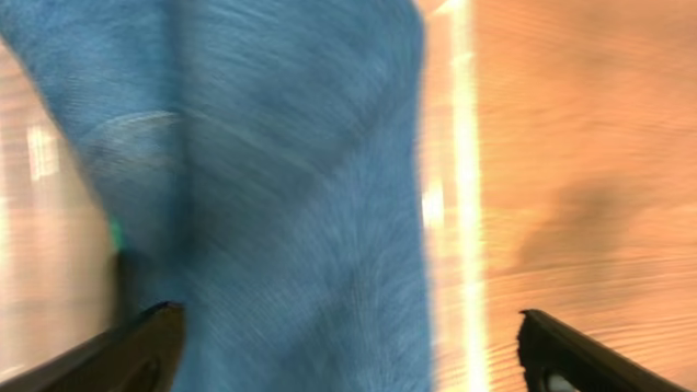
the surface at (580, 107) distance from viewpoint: 451mm
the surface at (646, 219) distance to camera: 489mm
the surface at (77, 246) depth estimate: 287mm
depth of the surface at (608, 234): 467mm
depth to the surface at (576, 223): 450mm
